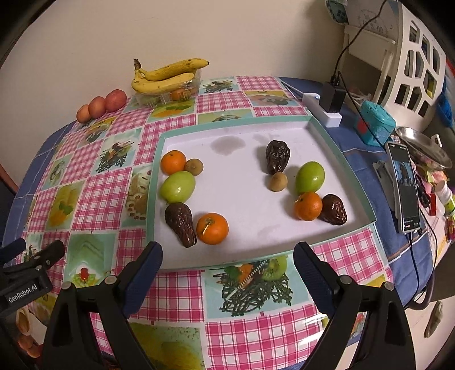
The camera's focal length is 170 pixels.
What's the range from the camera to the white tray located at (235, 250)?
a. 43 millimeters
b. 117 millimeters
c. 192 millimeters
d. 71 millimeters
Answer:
c. 192 millimeters
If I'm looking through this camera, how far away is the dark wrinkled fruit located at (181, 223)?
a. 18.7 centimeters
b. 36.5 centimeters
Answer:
a. 18.7 centimeters
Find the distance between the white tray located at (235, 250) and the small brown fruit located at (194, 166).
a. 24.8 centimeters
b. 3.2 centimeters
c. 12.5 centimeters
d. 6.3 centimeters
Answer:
c. 12.5 centimeters
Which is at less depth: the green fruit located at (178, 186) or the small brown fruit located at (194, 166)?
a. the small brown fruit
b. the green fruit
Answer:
b. the green fruit
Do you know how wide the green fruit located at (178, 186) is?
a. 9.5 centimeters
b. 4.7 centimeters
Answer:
b. 4.7 centimeters
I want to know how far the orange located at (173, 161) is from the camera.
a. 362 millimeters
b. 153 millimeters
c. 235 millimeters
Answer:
c. 235 millimeters
